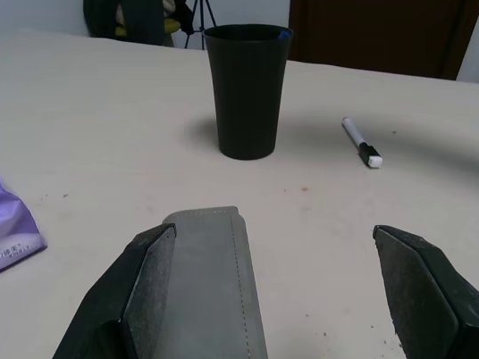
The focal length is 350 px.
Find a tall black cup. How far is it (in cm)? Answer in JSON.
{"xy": [247, 93], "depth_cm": 30.9}
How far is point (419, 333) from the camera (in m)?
0.087
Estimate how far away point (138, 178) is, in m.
0.329
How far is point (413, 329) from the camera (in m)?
0.090
